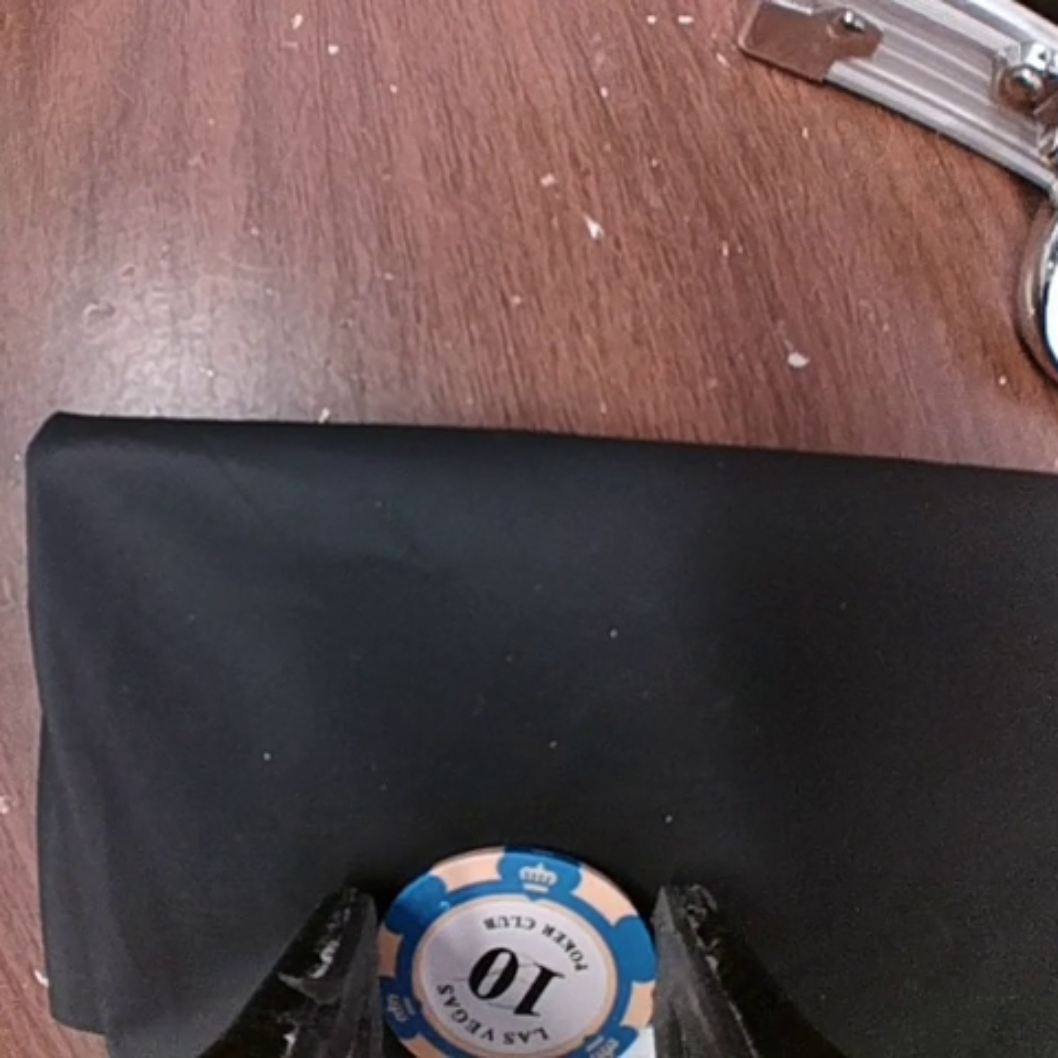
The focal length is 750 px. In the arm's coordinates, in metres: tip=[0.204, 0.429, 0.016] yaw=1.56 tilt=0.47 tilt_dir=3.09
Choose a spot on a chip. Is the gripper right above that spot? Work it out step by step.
Chip: pixel (512, 948)
Where the gripper would land: (517, 926)
Error right in the image ≈ -0.001 m
Error up in the image ≈ -0.001 m
Image right, in the arm's axes = (cos(yaw), sin(yaw)) = (cos(1.56), sin(1.56)) = (0.011, 1.000)
Image up, in the arm's axes = (-sin(yaw), cos(yaw)) = (-1.000, 0.011)
Move = error right × image right + error up × image up = -0.001 × (0.011, 1.000) + (-0.001) × (-1.000, 0.011) = (0.001, -0.001) m
New position = tip + move = (0.204, 0.429) + (0.001, -0.001) = (0.205, 0.428) m
Length of the move = √(0.001² + (-0.001)²) = 0.001 m
Lined up (within 0.02 m)? 0.001 < 0.02, so yes
